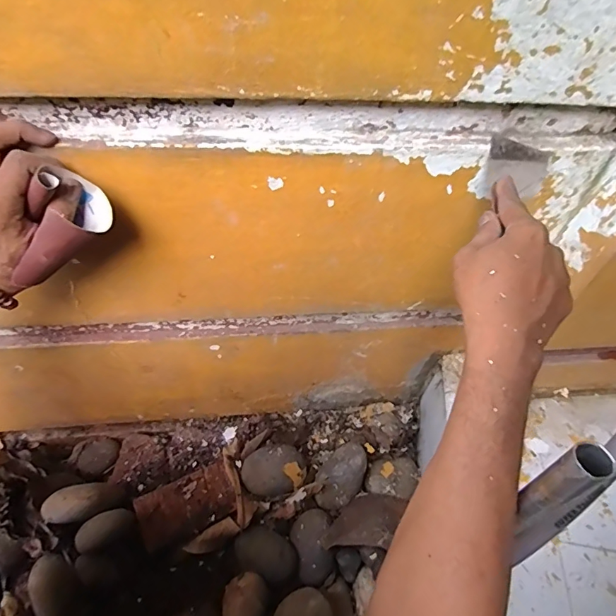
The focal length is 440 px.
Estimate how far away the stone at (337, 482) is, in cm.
76.4
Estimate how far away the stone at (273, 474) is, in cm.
74.3
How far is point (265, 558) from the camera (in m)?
0.65
